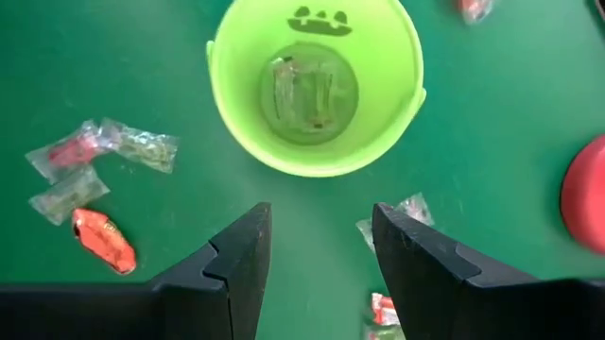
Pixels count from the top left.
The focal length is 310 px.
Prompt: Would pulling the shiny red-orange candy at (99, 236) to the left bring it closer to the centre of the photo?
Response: no

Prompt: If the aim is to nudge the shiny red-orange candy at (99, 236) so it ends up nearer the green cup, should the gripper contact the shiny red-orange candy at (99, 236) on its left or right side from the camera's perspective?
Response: left

